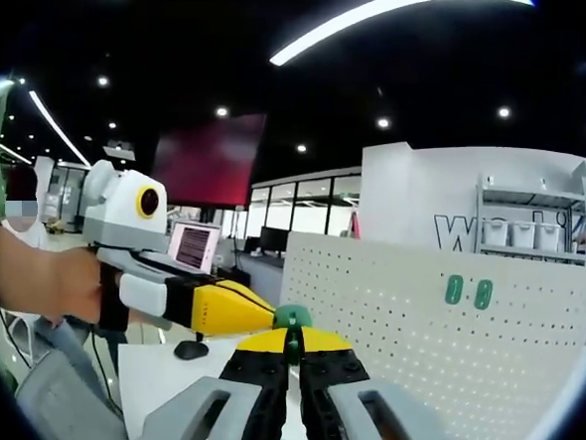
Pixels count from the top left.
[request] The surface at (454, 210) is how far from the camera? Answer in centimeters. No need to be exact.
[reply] 201 cm
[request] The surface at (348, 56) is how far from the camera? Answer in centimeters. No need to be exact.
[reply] 177 cm
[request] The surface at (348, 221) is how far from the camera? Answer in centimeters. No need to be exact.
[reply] 373 cm
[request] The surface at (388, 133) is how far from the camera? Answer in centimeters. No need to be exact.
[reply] 282 cm
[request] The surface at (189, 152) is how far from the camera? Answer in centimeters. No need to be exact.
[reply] 75 cm
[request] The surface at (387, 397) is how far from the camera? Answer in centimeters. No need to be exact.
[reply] 4 cm
